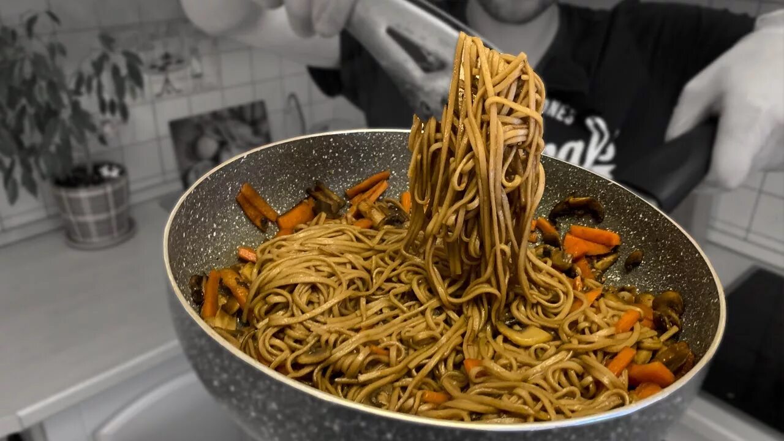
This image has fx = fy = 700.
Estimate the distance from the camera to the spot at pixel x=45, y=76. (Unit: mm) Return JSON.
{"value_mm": 904}
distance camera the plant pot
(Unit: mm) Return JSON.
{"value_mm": 1067}
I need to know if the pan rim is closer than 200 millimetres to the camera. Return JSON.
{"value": false}
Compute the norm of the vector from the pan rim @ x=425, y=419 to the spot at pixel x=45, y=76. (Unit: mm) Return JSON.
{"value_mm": 783}
